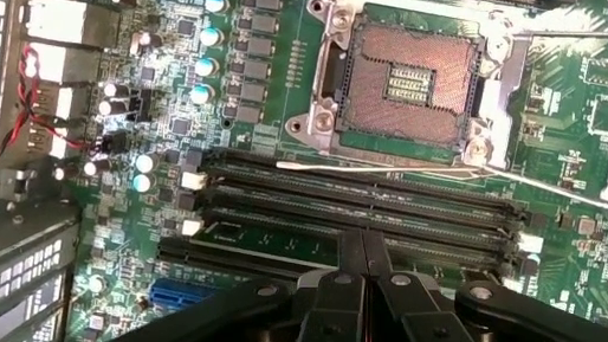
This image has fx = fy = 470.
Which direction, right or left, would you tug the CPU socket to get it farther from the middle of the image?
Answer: right
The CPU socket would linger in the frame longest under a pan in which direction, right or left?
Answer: right
